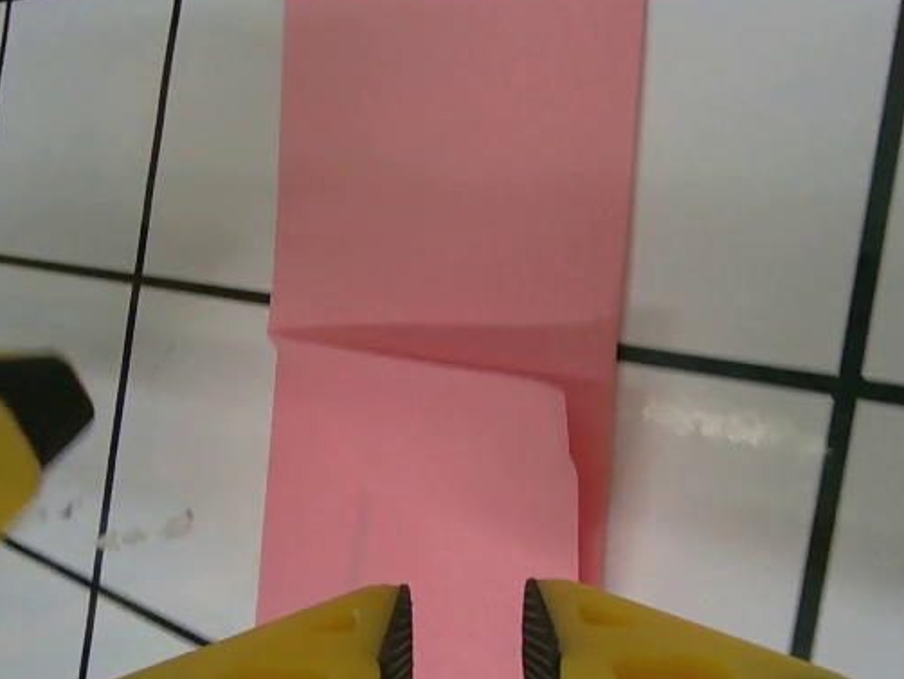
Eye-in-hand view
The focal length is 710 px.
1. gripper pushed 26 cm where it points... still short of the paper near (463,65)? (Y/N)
N
